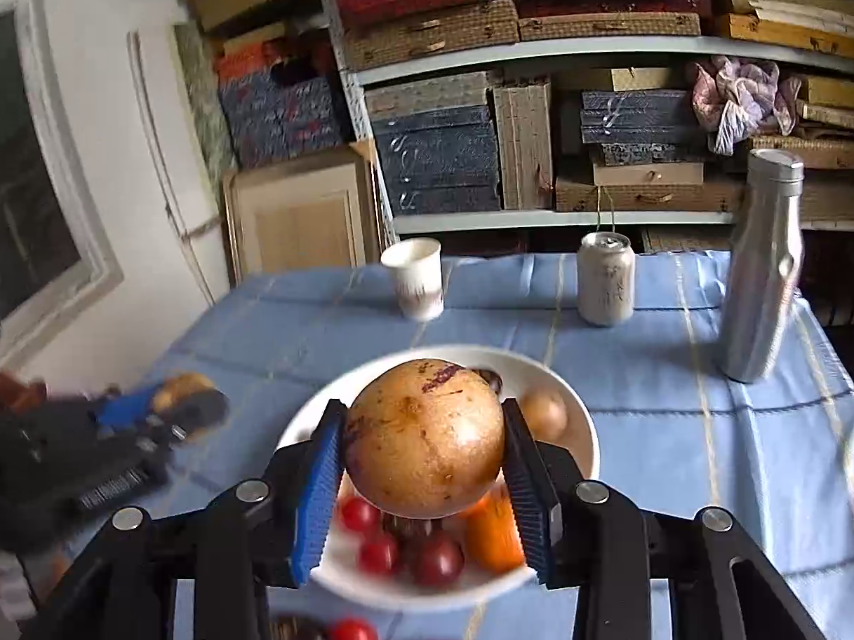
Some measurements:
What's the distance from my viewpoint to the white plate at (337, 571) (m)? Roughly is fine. 0.25 meters
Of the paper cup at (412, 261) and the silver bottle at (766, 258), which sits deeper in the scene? the paper cup
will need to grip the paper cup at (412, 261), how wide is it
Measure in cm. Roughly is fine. 6 centimeters
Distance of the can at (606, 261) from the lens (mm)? 412 millimeters
